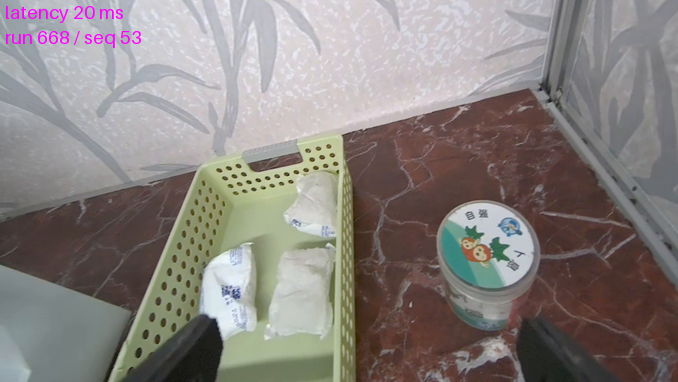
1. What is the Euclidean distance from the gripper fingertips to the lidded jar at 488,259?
Roughly 20.2 centimetres.
